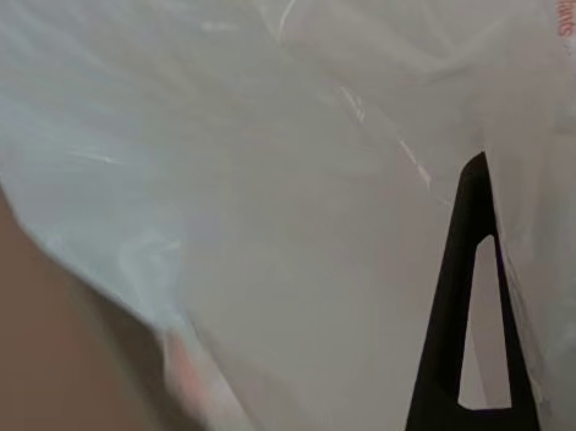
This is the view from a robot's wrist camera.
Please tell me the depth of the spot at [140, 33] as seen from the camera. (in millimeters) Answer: Approx. 407 mm
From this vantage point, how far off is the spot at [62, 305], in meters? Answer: Approx. 0.500 m
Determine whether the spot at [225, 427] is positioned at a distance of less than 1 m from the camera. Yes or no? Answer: Yes
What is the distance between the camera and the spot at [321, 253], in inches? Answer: Approx. 17.0 in
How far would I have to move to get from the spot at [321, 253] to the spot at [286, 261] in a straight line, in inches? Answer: Approx. 0.7 in
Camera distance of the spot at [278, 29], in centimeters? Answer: Approx. 40.1 cm
